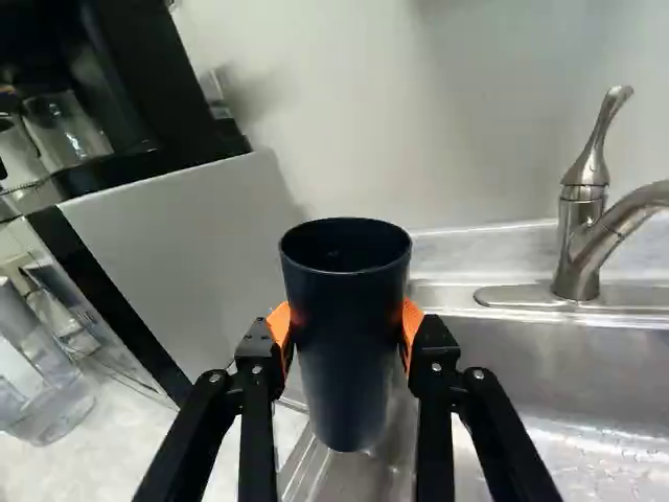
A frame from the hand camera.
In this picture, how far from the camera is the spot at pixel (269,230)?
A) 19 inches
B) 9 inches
A

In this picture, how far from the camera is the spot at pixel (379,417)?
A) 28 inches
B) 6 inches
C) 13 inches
B

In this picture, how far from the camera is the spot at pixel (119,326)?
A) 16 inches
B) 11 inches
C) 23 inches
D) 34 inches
B

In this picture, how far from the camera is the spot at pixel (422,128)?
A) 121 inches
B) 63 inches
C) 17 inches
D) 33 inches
C

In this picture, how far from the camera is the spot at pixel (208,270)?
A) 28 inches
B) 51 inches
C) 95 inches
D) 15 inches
D

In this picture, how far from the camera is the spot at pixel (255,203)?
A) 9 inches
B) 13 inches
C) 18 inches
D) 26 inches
C

